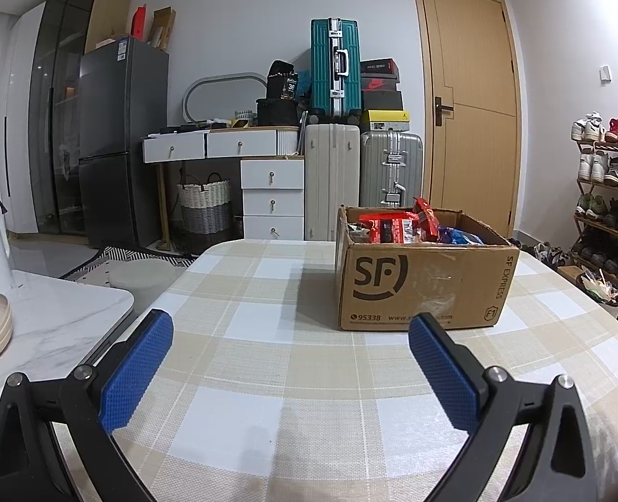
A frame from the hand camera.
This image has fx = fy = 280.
Give the depth of point x=66, y=184 relative to the camera. I need it in cm. Use a full sentence.
Answer:
The image puts point x=66, y=184 at a depth of 191 cm.
closest to cam between point x=381, y=388 and point x=196, y=88? Use a full sentence.
Answer:
Looking at point x=381, y=388 and point x=196, y=88, the camera sits closer to point x=381, y=388.
Point x=404, y=96 vs point x=357, y=337: how much deeper into the scene is the first? I need it in cm. Use a full sentence.
Answer:
Relative to point x=357, y=337, point x=404, y=96 is further back by 185 cm.
Would you say point x=354, y=388 sits under 42 cm away from the camera?
Answer:
Yes
